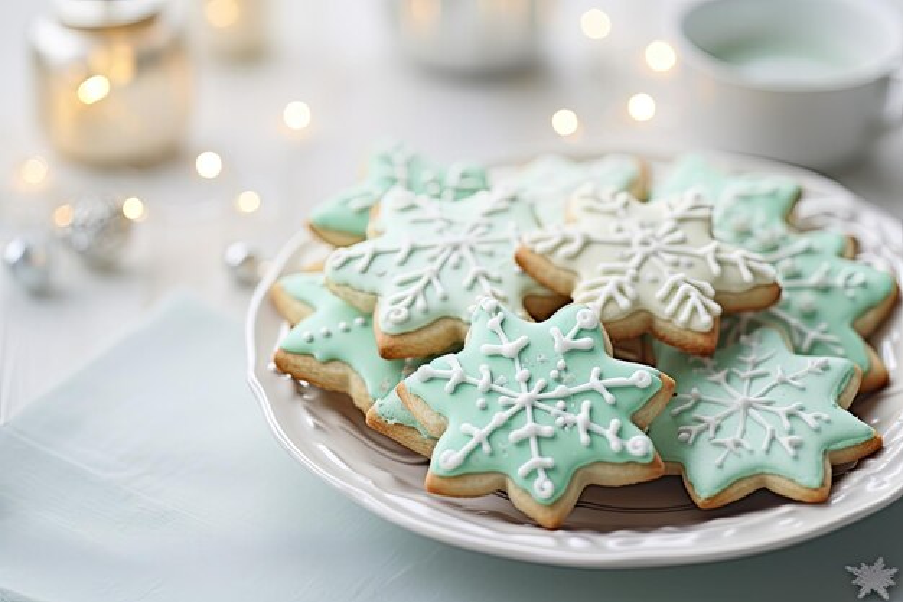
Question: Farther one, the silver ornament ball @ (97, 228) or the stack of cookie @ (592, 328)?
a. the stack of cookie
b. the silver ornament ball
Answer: b. the silver ornament ball

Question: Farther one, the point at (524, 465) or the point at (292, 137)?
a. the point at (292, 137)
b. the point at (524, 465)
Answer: a. the point at (292, 137)

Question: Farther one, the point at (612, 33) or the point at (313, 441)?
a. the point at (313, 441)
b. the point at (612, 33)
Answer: b. the point at (612, 33)

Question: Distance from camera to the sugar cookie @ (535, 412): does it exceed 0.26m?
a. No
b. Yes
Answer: b. Yes

